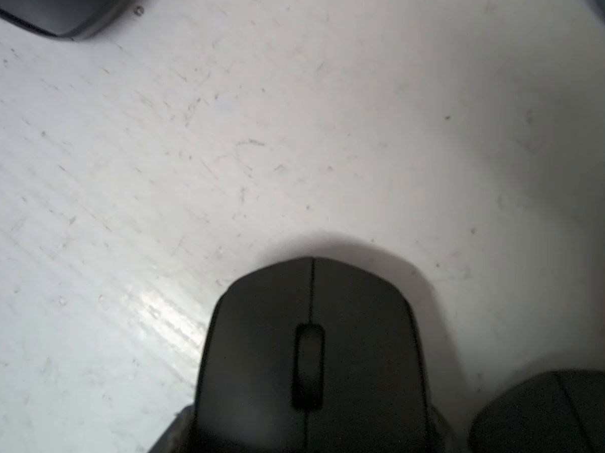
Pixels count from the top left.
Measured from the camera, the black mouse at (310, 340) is 0.081 m away.
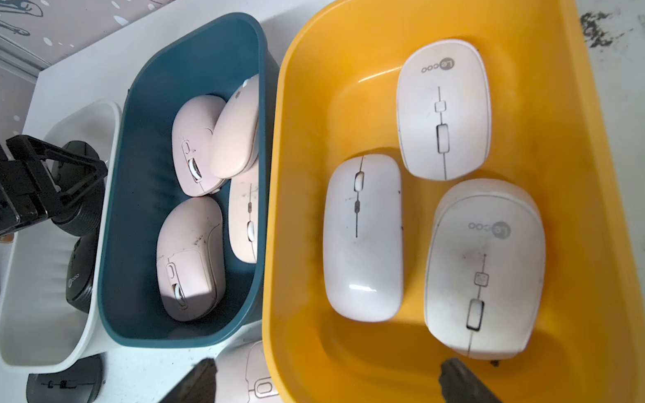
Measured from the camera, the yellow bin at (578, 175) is 0.125 m away.
